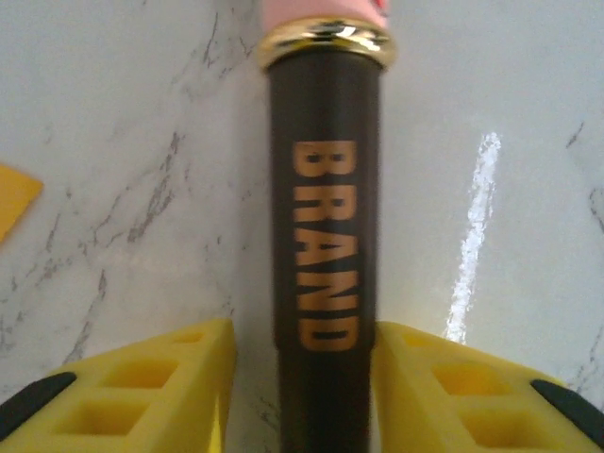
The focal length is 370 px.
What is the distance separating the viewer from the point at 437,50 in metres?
0.09

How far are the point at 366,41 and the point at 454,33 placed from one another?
39 mm

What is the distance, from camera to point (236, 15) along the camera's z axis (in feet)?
0.30

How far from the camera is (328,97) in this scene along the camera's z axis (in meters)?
0.07

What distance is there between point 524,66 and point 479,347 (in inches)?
2.89

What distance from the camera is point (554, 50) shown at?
0.310 ft

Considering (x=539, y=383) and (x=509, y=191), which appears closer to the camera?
(x=539, y=383)

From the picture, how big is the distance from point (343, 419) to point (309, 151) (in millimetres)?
55

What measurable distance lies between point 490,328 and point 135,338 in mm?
90

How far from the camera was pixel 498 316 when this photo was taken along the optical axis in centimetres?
9.4

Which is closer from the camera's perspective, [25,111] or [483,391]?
[483,391]

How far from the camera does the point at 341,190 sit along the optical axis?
2.76 inches

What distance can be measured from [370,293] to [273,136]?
0.04m

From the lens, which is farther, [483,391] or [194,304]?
[194,304]

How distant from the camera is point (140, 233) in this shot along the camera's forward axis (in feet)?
0.30

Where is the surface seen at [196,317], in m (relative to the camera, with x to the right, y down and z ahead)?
(-0.026, 0.023, 0.093)

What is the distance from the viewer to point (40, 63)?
9.1 cm

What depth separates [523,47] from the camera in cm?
9.4

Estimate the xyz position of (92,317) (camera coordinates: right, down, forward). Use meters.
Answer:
(-0.052, 0.023, 0.092)

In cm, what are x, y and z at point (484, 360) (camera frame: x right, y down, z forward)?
(3.4, 2.5, 6.8)

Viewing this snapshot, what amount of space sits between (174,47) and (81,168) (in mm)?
38
